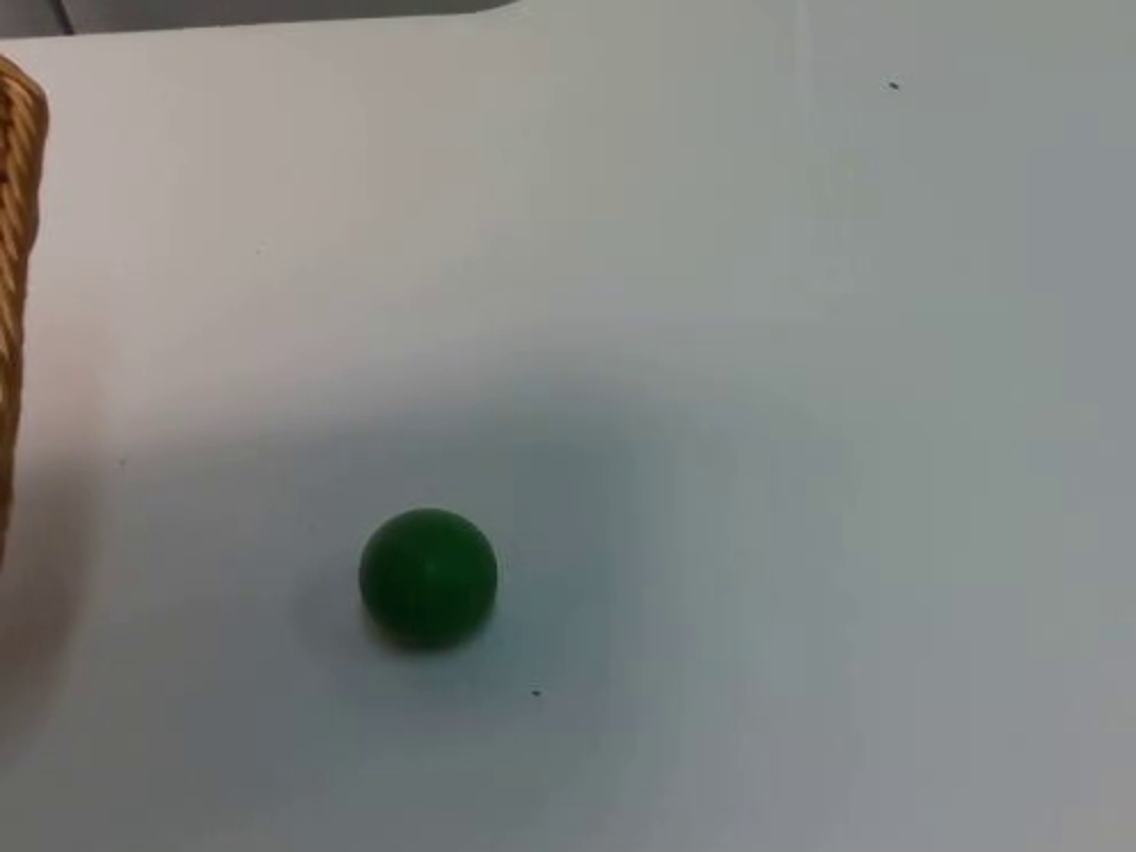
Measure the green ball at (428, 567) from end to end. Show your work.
Physical size ≈ 4.5 cm
Edges: (428, 509), (428, 649)
Size in the image = 649 - 509 = 140 px
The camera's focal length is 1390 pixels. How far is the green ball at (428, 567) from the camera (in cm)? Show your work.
Depth = focal length · physical size / size in the image = 1390 · 4.5 / 140 = 44.7 cm
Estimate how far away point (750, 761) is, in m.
0.44
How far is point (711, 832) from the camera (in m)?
0.42
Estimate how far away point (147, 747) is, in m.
0.44
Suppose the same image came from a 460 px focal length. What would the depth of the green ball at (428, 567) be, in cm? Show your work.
Depth = focal length · physical size / size in the image = 460 · 4.5 / 140 = 14.8 cm
